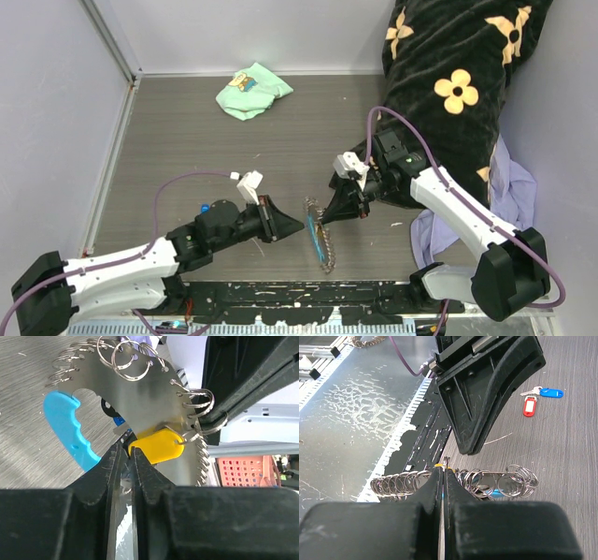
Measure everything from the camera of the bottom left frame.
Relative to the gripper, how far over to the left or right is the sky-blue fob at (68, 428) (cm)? 4 left
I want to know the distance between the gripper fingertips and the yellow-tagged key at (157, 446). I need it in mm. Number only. 30
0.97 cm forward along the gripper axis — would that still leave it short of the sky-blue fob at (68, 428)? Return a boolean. true
